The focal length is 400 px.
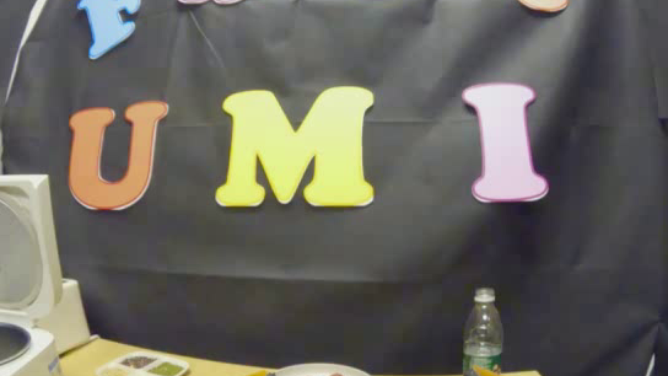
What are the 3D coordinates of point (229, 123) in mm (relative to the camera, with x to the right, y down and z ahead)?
(-248, -175, 903)

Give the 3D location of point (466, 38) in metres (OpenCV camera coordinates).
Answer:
(0.309, -0.419, 0.862)

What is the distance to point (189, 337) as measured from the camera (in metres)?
0.83

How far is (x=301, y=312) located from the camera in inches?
32.06

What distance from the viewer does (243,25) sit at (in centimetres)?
93.6

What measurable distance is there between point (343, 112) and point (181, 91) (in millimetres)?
414

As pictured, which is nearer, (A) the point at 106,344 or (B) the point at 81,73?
(A) the point at 106,344

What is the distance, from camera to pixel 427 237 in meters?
0.80

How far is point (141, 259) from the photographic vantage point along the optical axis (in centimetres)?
85.9

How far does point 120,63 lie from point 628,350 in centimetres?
158.3

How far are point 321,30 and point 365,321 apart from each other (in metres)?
0.79

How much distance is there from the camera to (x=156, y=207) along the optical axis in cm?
87.5

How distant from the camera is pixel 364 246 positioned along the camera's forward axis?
2.687 feet

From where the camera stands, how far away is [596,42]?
797mm

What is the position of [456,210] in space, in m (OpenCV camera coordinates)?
(0.255, 0.052, 0.800)

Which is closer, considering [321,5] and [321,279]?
[321,279]

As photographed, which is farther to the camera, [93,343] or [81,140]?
[81,140]

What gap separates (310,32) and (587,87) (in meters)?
0.70

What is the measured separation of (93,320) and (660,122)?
5.166 feet

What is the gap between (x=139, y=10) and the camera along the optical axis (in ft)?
3.12

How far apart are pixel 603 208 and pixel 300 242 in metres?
0.69
